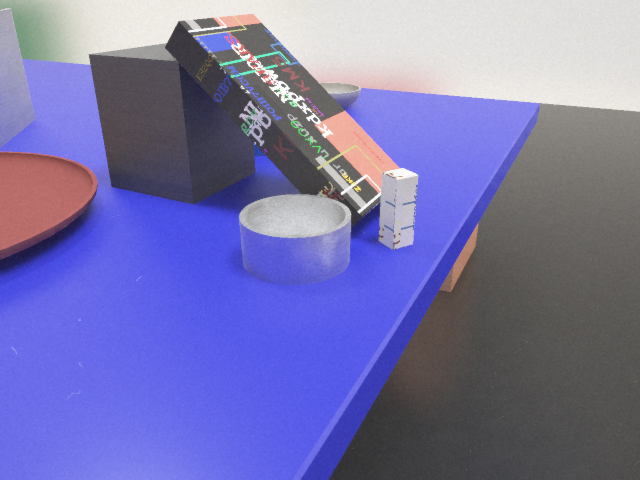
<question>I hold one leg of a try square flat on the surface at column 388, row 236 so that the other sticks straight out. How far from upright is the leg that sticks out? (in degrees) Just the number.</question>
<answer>90</answer>
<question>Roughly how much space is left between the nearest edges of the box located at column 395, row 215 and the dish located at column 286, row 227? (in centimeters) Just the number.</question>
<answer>3</answer>
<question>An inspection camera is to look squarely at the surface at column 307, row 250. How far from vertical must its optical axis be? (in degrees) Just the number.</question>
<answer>90</answer>
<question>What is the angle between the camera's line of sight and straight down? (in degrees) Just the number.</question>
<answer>65</answer>
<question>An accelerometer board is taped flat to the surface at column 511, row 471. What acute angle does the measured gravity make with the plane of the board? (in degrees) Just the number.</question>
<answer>90</answer>
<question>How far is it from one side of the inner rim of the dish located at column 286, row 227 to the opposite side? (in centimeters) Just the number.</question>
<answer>7</answer>
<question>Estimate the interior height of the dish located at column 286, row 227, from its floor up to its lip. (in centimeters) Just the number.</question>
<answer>3</answer>
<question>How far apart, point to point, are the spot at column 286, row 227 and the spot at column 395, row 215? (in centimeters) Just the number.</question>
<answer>8</answer>
